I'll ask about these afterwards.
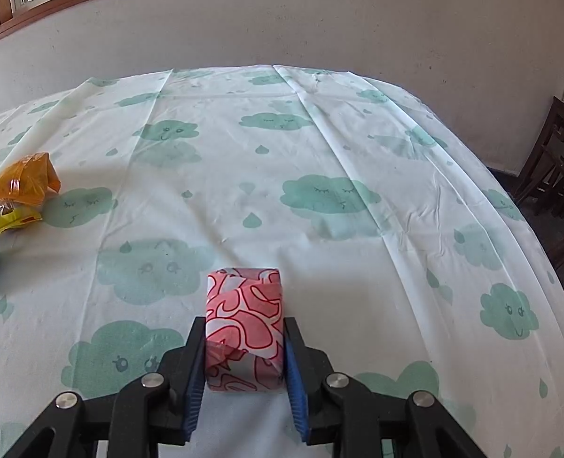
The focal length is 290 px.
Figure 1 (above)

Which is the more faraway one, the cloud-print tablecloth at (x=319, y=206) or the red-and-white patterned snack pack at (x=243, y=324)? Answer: the cloud-print tablecloth
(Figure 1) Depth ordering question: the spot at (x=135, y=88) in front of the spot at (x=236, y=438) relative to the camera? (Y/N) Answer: N
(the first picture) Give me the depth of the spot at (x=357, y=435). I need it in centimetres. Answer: 5.3 cm
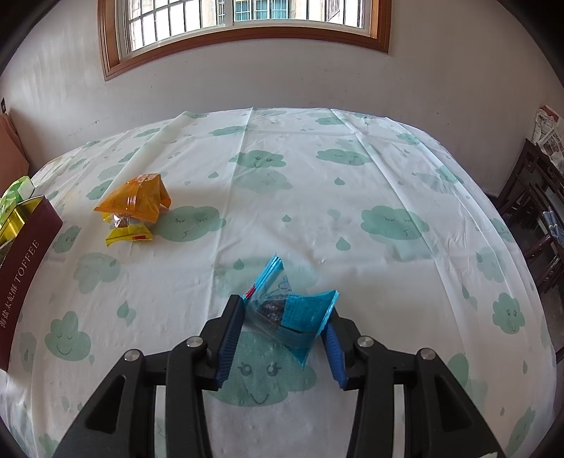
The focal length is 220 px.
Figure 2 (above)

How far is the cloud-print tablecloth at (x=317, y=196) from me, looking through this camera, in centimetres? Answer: 19.5 cm
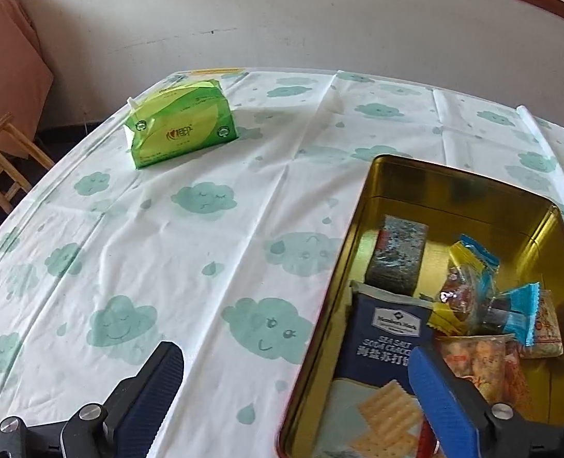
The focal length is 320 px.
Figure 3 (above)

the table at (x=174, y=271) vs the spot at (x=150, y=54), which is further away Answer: the spot at (x=150, y=54)
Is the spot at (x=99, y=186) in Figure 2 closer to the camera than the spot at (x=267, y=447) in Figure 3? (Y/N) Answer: N
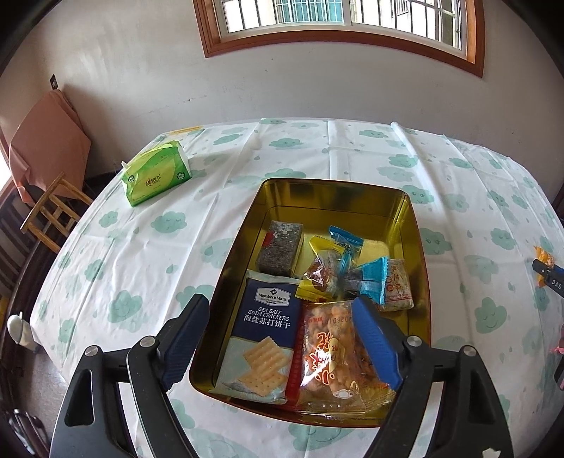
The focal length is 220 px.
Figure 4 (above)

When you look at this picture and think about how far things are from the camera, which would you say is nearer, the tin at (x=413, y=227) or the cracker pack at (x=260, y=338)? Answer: the cracker pack
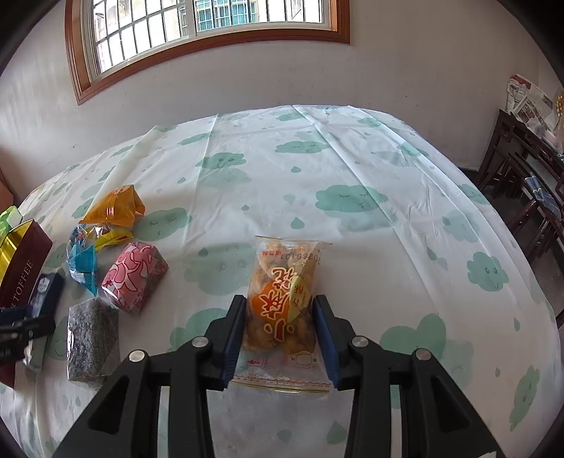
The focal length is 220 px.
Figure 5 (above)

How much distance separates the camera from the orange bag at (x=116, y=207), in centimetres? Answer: 16.2 cm
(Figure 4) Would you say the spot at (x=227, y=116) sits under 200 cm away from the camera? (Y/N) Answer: Y
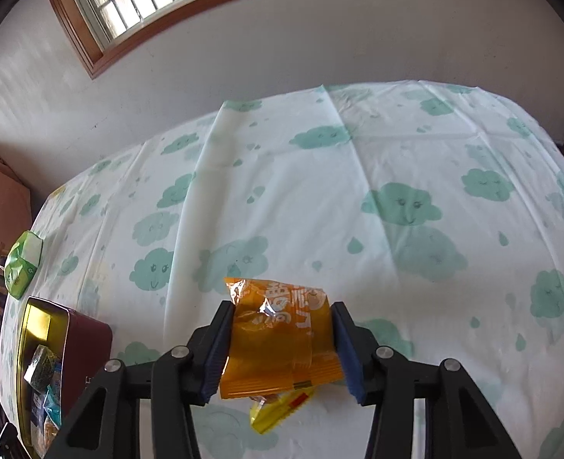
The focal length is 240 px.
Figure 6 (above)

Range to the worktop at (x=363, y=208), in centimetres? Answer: 17.0 cm
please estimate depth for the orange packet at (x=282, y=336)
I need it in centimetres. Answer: 8.7 cm
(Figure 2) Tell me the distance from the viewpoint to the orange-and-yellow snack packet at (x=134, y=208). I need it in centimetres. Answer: 15.0 cm
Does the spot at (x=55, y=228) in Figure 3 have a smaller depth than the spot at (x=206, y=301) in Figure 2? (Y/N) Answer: N
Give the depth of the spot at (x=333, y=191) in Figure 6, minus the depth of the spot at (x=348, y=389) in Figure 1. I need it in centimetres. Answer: 11.3 cm
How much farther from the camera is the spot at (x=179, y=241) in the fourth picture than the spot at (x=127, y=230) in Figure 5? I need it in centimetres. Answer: 10.8 cm
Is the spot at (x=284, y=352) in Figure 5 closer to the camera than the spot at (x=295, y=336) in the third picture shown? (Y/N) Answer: Y
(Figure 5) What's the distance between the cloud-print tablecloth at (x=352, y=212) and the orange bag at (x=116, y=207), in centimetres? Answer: 21.9 cm
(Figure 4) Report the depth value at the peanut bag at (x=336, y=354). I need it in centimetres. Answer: 13.5 cm
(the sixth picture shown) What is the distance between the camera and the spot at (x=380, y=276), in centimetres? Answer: 13.9 cm
